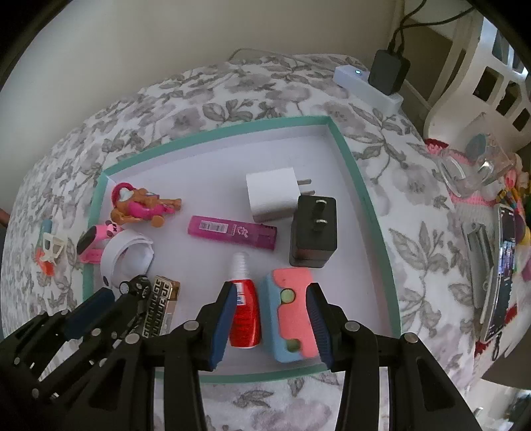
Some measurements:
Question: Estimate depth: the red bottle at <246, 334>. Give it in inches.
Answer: Estimated at 5.2 in.

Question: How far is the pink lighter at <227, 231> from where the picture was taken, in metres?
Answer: Around 0.169 m.

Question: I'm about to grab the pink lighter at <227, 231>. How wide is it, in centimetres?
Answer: Approximately 1.8 cm.

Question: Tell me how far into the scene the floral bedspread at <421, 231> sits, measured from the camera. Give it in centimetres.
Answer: The depth is 17.1 cm.

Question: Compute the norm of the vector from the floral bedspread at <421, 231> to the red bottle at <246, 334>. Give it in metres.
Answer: I'd say 0.195 m.

